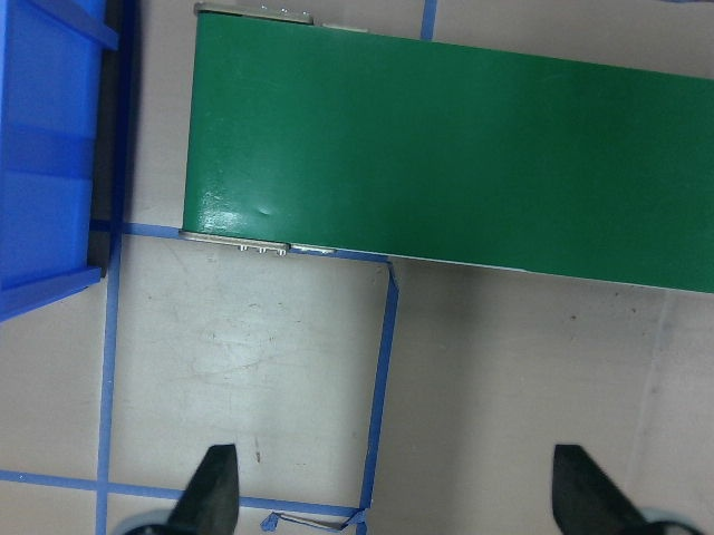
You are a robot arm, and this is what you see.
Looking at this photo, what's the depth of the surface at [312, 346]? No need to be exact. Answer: about 46 centimeters
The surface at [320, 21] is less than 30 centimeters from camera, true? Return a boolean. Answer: false
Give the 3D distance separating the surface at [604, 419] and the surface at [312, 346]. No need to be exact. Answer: about 27 centimeters
